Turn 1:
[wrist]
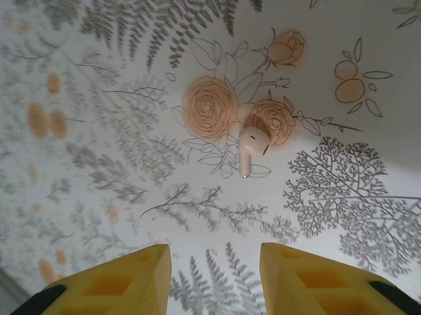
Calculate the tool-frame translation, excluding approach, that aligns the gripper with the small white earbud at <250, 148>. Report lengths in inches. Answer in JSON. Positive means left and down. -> {"left_in": -0.8, "down_in": -0.7}
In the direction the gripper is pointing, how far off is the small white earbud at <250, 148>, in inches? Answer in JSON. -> {"value_in": 2.4}
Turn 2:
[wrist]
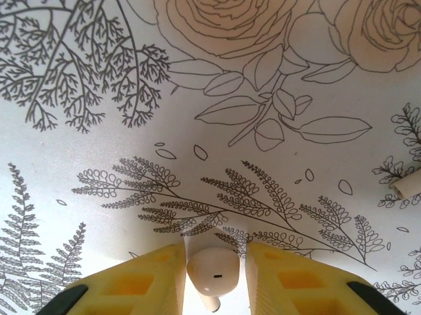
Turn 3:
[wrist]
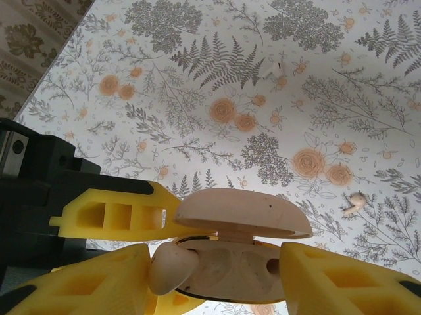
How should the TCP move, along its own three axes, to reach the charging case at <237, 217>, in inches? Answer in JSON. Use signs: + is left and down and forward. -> {"left_in": -0.3, "down_in": -0.6, "forward_in": 0.0}
